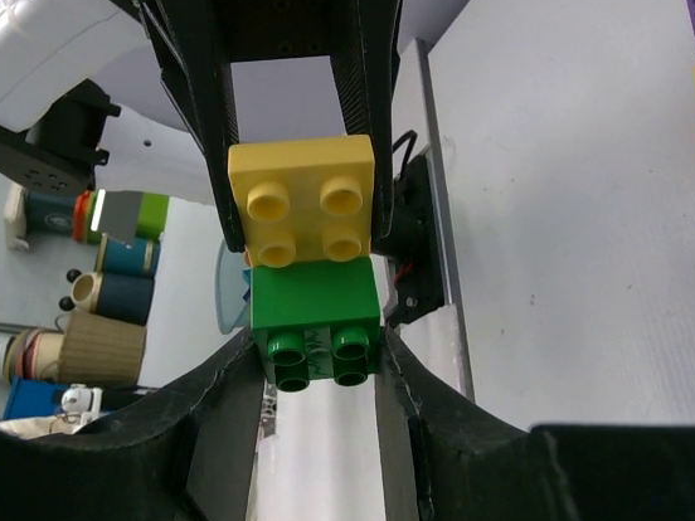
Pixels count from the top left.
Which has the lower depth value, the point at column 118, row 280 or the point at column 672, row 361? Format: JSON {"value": "point at column 672, row 361"}
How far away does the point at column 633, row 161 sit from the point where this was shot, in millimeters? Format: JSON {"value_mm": 348}
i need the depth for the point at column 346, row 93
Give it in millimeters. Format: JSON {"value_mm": 137}
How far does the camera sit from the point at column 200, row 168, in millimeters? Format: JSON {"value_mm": 450}
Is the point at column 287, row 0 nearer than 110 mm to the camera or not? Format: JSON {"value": false}
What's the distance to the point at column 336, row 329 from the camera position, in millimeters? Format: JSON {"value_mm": 125}
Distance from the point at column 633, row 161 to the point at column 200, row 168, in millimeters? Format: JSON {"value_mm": 350}
